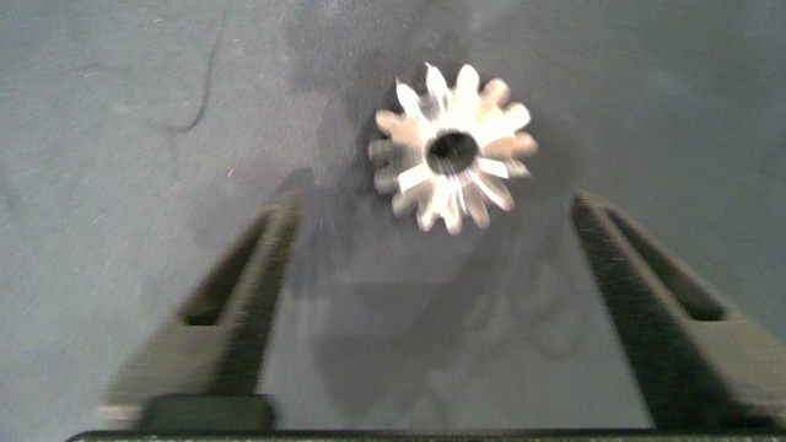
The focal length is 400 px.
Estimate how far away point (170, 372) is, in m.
0.069
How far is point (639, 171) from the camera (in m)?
0.151
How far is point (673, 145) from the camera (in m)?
0.148
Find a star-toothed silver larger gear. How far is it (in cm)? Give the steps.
Location: (453, 146)
Endpoints: (376, 115), (510, 177)
Apparent size = √((510 - 376)² + (177 - 115)²) = 148 px
True size ≈ 4.4 cm
Depth = focal length · true size / apparent size = 400 · 4.4 / 148 = 11.9 cm
